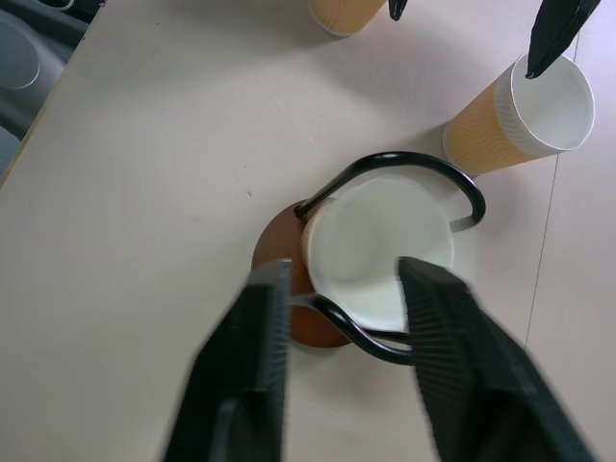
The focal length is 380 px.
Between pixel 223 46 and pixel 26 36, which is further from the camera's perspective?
pixel 26 36

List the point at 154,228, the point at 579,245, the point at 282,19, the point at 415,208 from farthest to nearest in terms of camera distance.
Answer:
the point at 579,245
the point at 282,19
the point at 154,228
the point at 415,208

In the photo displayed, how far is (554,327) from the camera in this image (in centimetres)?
35.0

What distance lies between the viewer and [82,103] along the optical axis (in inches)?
9.78

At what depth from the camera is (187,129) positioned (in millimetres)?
267

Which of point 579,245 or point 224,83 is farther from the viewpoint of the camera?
point 579,245

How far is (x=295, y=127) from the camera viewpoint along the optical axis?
29.3 centimetres

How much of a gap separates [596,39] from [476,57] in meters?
0.181

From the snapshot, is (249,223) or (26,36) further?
(26,36)

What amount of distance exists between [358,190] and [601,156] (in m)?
0.362

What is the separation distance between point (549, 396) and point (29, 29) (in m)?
0.464

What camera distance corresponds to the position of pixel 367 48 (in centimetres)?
32.4

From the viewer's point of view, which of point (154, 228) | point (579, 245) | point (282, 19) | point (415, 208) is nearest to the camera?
point (415, 208)

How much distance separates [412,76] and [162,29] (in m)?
0.209

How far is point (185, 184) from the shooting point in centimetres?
26.1

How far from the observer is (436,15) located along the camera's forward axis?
353 mm

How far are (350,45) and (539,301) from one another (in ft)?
0.943

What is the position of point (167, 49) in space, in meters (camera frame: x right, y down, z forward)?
(-0.098, -0.131, 0.272)

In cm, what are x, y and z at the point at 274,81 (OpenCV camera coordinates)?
(-2.2, -11.6, 29.4)

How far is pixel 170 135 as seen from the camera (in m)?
0.263

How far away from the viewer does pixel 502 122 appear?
26.2 centimetres

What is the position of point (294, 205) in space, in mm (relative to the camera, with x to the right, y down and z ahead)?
(-7, -18, 273)

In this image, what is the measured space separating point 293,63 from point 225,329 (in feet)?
0.904
